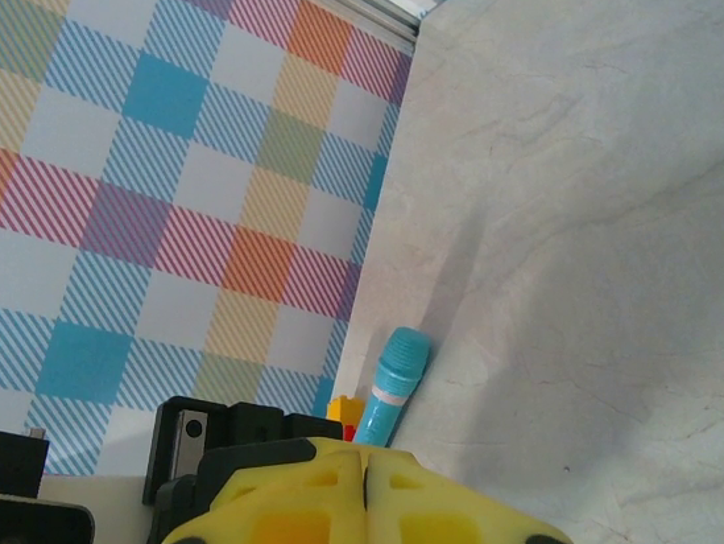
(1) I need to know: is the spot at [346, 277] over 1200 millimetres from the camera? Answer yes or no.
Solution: No.
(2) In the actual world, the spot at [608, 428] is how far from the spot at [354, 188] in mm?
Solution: 535 millimetres.
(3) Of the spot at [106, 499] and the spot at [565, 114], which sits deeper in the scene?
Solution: The spot at [565, 114].
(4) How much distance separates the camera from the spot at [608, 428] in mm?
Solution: 327 millimetres.
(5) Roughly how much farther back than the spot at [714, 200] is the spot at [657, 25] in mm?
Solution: 74 millimetres.
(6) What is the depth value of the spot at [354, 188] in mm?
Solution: 782 millimetres.
